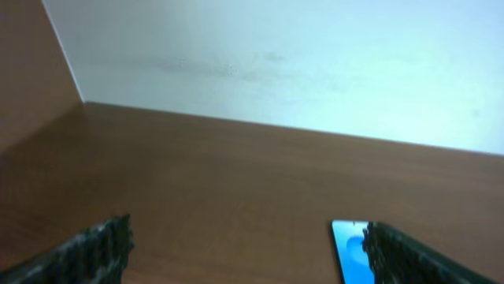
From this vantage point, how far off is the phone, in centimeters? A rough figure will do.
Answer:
39 centimetres
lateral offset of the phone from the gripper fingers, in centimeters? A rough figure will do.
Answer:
16 centimetres to the right
